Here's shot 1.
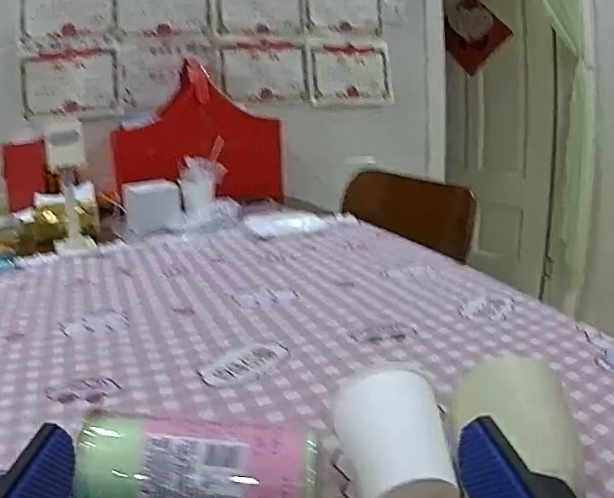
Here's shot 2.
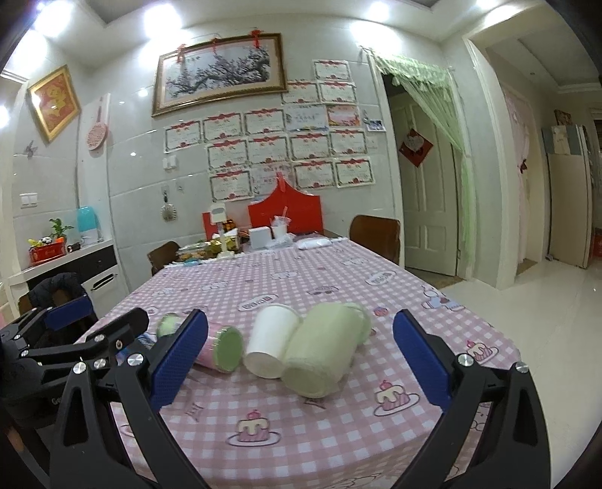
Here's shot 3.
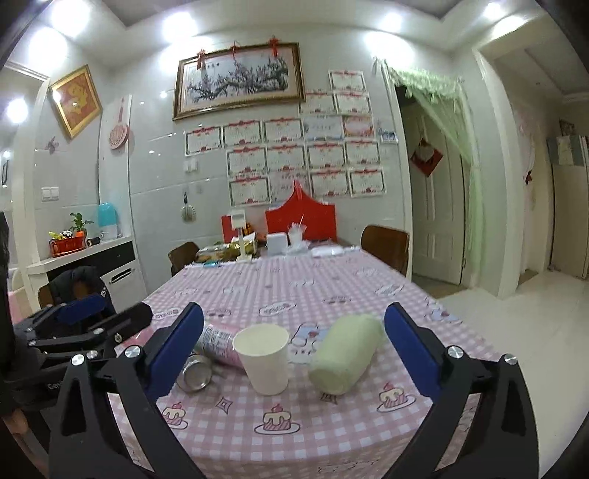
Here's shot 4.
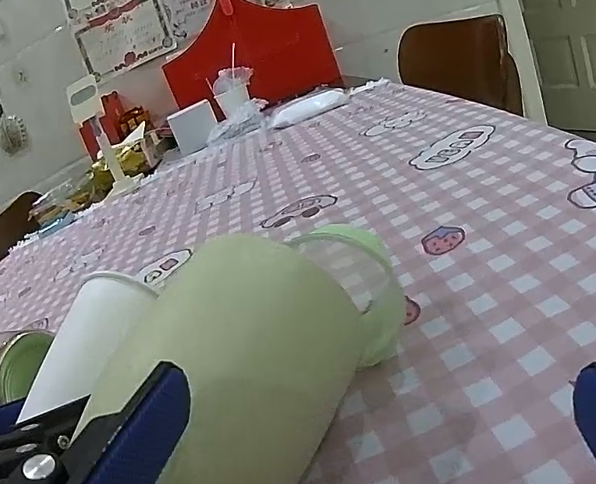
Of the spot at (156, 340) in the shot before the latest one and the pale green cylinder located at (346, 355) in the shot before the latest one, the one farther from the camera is the pale green cylinder located at (346, 355) in the shot before the latest one.
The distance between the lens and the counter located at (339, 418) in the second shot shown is 187 mm.
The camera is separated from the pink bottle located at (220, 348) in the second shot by 261 mm.
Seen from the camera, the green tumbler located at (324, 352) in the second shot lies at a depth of 216 mm.
